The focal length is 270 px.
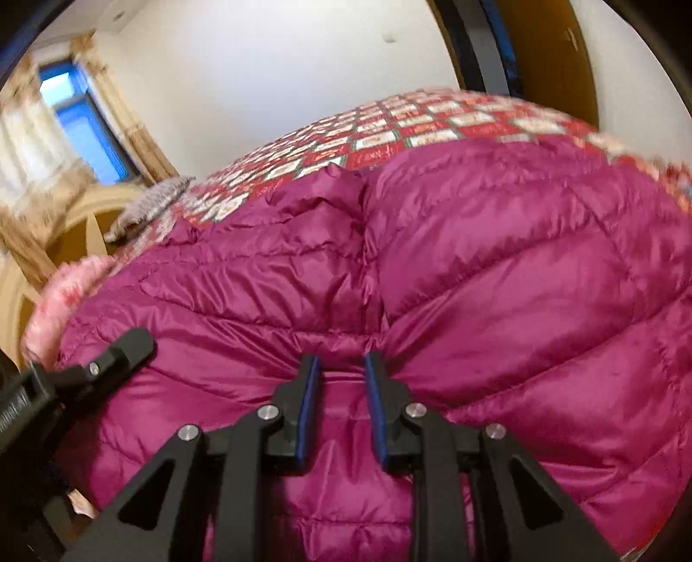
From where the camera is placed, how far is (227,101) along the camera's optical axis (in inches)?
63.77

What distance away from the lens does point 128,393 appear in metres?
0.096

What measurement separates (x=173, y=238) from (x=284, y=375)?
0.168 m

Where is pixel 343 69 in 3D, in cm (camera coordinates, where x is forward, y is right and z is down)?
(150.0, 3.8, -174.7)

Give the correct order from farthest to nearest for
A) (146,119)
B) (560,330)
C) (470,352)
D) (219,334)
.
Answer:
(146,119)
(219,334)
(470,352)
(560,330)

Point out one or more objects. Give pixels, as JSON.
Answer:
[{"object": "wooden headboard", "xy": [82, 234]}]

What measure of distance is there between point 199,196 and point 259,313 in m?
0.926

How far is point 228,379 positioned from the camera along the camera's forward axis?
0.113m

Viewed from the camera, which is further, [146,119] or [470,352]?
[146,119]

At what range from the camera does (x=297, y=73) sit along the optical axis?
1.516 metres

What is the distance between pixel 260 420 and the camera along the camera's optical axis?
0.232ft

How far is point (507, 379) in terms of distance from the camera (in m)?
0.078

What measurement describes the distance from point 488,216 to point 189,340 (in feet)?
0.522

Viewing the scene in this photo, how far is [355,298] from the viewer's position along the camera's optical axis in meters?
0.131

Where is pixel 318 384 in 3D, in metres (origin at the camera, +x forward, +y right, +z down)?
(0.104, -0.008, 0.036)

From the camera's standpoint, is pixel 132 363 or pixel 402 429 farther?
pixel 132 363

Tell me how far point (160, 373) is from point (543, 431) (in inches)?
6.74

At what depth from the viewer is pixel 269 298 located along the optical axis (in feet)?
0.441
